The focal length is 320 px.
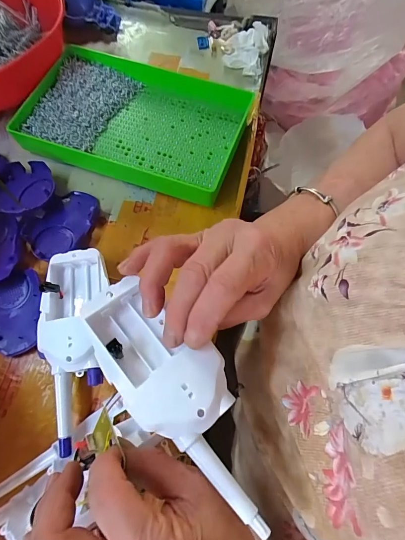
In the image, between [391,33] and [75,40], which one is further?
[391,33]

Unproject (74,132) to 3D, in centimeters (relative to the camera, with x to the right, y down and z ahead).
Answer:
(-14.6, -15.7, 36.1)

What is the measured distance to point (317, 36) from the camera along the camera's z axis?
597mm

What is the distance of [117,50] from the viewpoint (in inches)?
17.60

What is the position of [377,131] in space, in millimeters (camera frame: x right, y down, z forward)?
(181, -143, 331)

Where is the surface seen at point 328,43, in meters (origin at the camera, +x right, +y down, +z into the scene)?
(0.235, -0.426, 0.598)

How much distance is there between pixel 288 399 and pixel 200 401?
7.8 centimetres

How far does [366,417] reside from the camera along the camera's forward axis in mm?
174

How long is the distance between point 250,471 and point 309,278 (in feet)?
0.571

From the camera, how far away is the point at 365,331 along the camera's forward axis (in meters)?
0.187

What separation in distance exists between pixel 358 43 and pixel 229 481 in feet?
2.365

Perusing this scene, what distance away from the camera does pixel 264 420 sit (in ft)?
0.835

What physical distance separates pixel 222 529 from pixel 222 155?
33.4 centimetres

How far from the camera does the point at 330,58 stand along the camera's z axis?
2.038ft

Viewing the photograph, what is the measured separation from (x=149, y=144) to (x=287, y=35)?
0.466m

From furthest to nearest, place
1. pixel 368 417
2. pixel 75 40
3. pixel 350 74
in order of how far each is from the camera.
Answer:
pixel 350 74 → pixel 75 40 → pixel 368 417

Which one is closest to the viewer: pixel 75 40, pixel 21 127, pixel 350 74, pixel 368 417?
pixel 368 417

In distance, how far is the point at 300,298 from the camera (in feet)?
0.788

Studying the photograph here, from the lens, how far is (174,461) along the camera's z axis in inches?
7.85

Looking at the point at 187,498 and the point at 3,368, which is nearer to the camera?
the point at 187,498

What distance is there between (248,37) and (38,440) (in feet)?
1.718

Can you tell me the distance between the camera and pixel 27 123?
35.9 cm

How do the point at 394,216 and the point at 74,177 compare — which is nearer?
the point at 394,216
